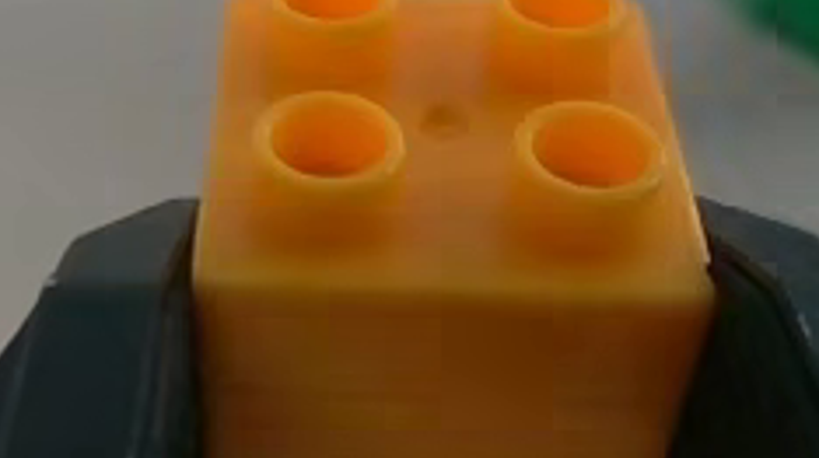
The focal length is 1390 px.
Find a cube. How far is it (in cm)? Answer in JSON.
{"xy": [446, 330], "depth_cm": 8.4}
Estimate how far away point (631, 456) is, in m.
0.091
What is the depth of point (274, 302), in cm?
8.3
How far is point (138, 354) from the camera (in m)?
0.075
